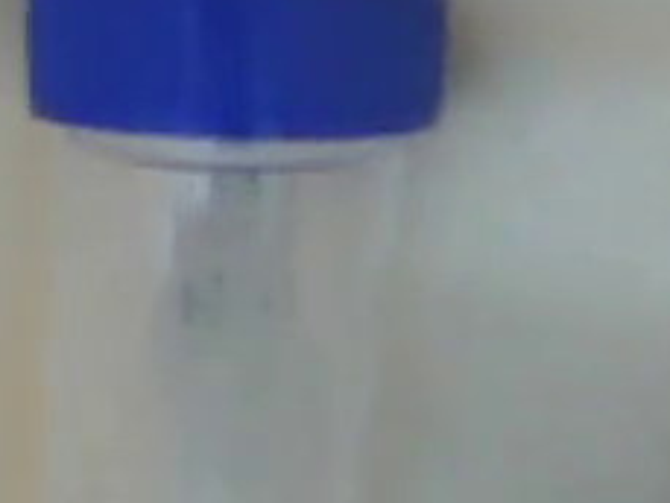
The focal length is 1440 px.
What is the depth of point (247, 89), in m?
0.097
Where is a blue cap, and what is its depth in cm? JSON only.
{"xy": [235, 42], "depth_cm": 9.6}
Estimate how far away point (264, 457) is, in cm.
13.2
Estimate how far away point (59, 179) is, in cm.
12.7
